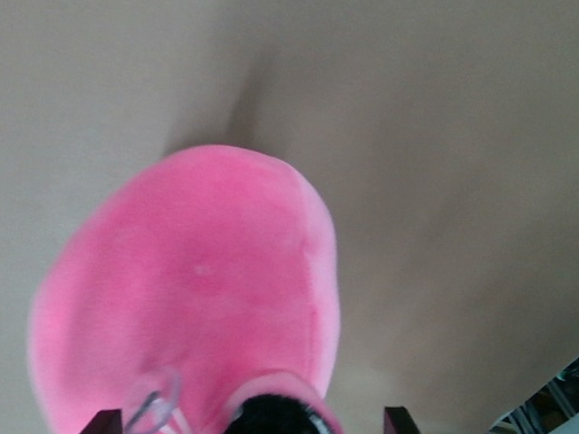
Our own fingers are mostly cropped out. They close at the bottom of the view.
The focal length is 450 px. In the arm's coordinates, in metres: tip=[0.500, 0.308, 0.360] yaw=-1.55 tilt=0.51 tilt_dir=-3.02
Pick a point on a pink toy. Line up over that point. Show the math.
Pink toy: pixel (186, 308)
Where the gripper would land: (248, 107)
Gap right in the image ≈ -0.042 m
Gap up in the image ≈ -0.044 m
Image right, in the arm's axes = (cos(yaw), sin(yaw)) = (cos(-1.55), sin(-1.55)) = (0.021, -1.000)
Image up, in the arm's axes = (-sin(yaw), cos(yaw)) = (1.000, 0.021)
Move = gap right × image right + gap up × image up = -0.042 × (0.021, -1.000) + (-0.044) × (1.000, 0.021) = (-0.045, 0.041) m
Goal = tip + move = (0.500, 0.308) + (-0.045, 0.041) = (0.455, 0.349) m
Length of the move = √((-0.045)² + 0.041²) = 0.061 m
Lined up to begin with (within 0.02 m)? 0.061 ≥ 0.02, so no
